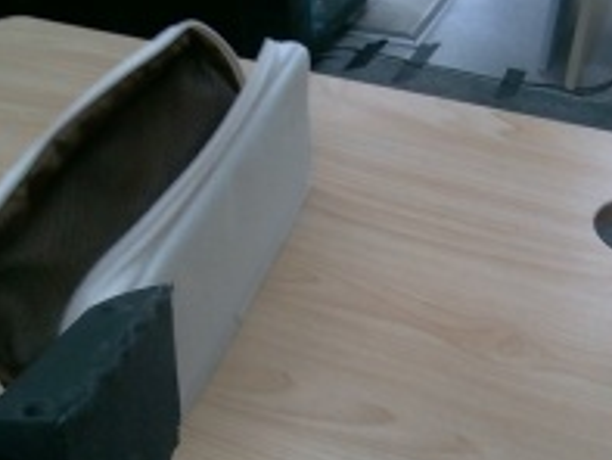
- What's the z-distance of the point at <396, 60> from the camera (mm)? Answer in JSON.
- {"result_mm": 1767}
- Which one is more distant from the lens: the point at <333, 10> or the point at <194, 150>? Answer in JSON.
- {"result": "point at <333, 10>"}
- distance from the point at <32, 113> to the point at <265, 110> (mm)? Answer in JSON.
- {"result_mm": 271}
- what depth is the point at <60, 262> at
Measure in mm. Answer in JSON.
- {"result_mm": 275}
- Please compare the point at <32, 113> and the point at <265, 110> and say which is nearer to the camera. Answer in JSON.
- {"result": "point at <265, 110>"}
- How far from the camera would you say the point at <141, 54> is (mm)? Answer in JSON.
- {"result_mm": 315}
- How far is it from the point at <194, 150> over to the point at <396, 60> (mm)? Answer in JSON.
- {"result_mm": 1506}
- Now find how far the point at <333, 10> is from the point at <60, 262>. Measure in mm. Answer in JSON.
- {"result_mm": 1608}
